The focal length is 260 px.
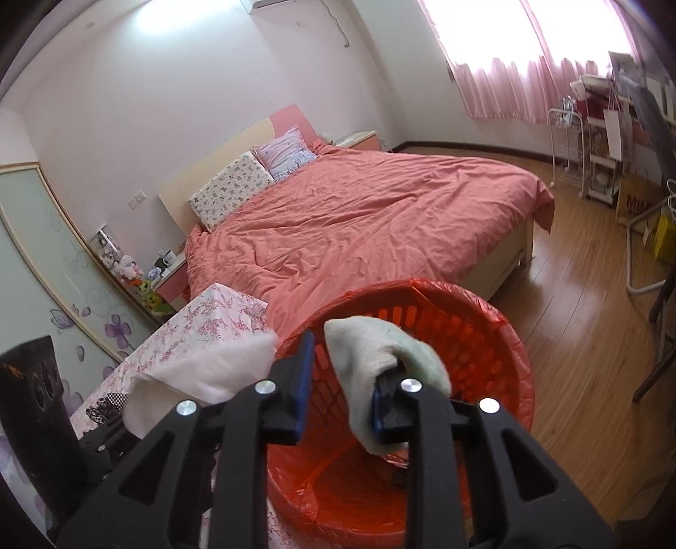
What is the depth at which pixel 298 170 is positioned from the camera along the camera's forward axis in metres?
1.95

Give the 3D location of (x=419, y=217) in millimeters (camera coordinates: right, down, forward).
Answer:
(270, -190, 806)

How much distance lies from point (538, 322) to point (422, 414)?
110.5 centimetres

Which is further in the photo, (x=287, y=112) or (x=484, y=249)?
(x=287, y=112)

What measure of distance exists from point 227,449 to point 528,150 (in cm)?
254.5

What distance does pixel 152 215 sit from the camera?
6.104 ft

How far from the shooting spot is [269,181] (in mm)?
1963

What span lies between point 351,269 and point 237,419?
69.4cm

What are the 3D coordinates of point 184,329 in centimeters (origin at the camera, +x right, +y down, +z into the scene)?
(-29.1, 10.2, 43.1)

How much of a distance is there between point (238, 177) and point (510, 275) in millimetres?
2006

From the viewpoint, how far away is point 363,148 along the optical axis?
2172mm

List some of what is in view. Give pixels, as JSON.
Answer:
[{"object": "floor", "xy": [571, 321]}]

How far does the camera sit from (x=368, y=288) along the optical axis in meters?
0.31

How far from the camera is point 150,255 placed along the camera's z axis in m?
1.96

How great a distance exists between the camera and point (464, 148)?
2.19 m

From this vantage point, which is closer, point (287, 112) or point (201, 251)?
point (201, 251)

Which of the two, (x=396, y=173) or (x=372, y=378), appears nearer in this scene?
(x=372, y=378)

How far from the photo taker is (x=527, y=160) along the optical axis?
1.62 metres
